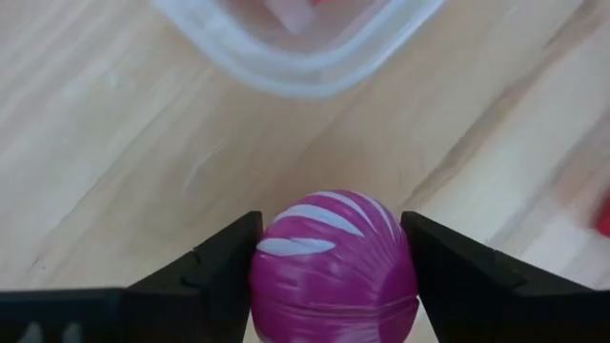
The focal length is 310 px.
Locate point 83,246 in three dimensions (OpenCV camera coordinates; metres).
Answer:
(-0.078, 0.025, 0.106)

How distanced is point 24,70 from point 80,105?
1.8cm

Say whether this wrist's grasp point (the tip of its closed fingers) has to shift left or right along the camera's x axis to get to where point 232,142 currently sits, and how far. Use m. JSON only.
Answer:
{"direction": "left", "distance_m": 0.037}

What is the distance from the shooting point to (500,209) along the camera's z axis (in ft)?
0.471

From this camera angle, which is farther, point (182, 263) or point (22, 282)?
point (22, 282)

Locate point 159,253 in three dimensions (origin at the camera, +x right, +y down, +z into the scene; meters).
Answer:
(-0.054, 0.029, 0.112)

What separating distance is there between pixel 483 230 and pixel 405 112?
2.71 inches

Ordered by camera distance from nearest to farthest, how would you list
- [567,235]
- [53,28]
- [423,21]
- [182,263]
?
[182,263] < [53,28] < [423,21] < [567,235]

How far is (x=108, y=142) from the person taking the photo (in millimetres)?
103

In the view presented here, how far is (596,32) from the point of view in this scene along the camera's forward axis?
140 millimetres

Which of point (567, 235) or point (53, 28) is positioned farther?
point (567, 235)

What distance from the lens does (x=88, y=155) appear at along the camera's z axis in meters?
0.102

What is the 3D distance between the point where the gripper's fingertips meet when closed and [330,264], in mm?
33

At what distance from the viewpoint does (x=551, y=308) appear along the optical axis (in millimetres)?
48

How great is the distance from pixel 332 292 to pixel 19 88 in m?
0.112

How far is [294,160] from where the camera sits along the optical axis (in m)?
0.118

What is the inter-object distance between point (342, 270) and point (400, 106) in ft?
0.248

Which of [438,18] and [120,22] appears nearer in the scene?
[120,22]

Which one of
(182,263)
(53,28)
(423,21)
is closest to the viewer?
(182,263)

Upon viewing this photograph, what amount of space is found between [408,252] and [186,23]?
10.2cm

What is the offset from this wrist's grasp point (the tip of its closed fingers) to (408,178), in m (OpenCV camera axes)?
(0.032, -0.017, 0.021)

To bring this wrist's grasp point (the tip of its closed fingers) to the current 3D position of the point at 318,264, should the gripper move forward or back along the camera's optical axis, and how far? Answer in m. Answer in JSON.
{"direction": "back", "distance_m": 0.033}

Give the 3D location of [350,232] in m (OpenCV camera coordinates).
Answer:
(0.011, 0.015, 0.082)

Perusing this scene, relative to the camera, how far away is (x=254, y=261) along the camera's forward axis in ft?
0.274

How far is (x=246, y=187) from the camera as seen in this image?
4.55 inches

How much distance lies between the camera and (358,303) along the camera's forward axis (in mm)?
76

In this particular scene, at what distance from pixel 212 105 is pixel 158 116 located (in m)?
0.018
